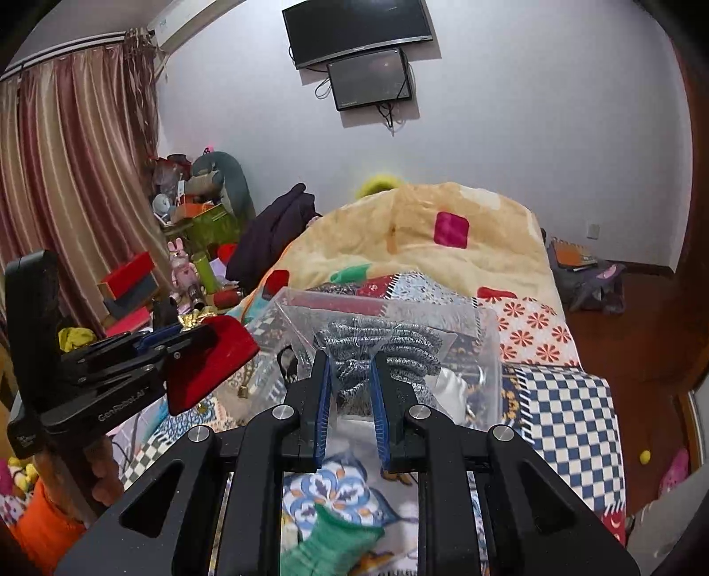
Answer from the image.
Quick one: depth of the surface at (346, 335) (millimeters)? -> Around 137 millimeters.
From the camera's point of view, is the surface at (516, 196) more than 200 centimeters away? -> No.
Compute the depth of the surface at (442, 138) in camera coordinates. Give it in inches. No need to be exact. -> The surface at (442, 138) sits about 46 inches away.
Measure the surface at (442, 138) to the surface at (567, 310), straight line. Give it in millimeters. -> Straight line: 1063 millimeters.
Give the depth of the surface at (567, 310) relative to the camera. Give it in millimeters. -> 1011 millimeters from the camera.
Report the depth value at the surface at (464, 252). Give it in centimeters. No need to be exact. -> Approximately 58 centimeters.
